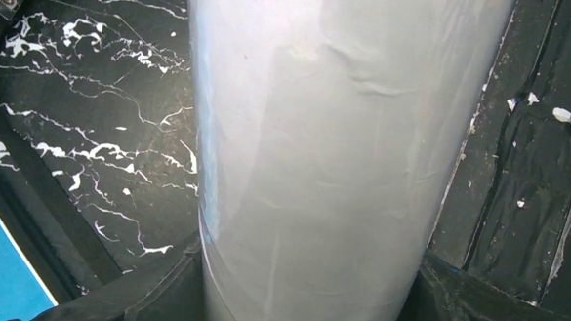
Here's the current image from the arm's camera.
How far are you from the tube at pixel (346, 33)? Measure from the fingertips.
roughly 0.096 m
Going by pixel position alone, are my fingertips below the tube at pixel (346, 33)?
yes
